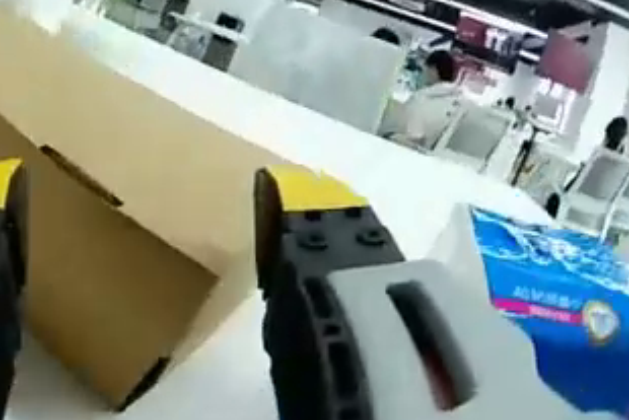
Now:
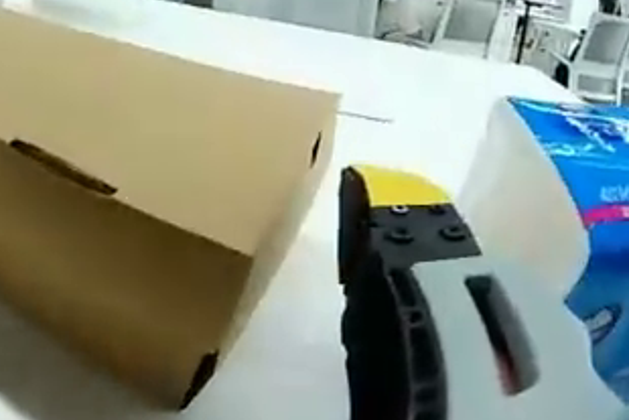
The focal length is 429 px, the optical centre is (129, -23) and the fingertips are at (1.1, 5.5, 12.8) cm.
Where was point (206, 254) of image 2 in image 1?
[179, 268]
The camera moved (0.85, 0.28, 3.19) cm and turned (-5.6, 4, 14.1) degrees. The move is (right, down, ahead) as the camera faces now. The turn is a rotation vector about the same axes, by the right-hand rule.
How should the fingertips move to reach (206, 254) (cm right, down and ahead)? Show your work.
In image 1: (179, 268)
Lens distortion: too large to triangulate
Estimated depth ≈ 8.2 cm
Right of the camera ≈ 1.8 cm
Down from the camera ≈ 6.3 cm
From the fingertips = (right, down, depth) - fingertips = (1.8, 6.3, 8.2) - (1.1, 5.5, 12.8) = (0.7, 0.8, -4.6) cm
Between the fingers? maybe
